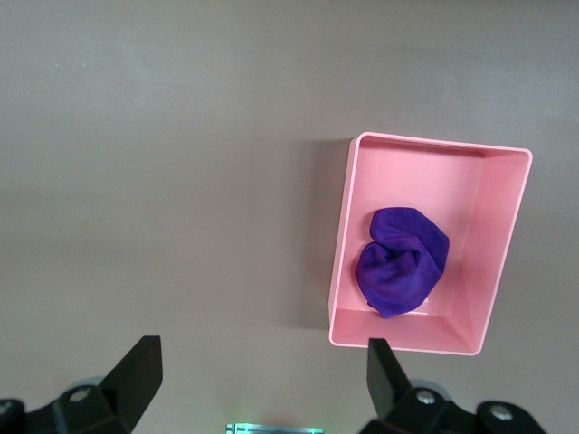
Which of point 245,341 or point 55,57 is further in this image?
point 245,341

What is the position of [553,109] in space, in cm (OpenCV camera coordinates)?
(41.3, -17.2, 54.8)

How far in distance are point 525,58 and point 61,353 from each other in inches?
37.05

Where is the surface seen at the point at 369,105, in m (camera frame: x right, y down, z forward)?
(0.121, -0.176, 0.544)

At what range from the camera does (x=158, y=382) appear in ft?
0.478

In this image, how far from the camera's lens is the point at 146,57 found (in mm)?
524

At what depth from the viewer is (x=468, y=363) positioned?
2.177 feet

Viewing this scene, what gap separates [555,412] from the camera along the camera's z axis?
2.272 ft

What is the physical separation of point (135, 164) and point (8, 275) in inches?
12.34

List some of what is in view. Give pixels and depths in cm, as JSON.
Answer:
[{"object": "cloth", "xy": [403, 261], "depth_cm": 55.7}, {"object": "pink tray", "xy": [342, 245], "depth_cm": 49.7}]

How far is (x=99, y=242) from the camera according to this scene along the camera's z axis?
1.957 ft

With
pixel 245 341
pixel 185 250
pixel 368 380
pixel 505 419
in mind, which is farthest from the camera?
pixel 245 341

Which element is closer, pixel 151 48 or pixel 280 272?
pixel 151 48

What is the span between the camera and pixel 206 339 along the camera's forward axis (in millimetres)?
646

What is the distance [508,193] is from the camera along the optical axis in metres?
0.499

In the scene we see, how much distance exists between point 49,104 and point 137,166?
16.0 cm

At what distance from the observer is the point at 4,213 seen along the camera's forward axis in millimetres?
583

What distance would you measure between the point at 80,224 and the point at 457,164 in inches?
24.98
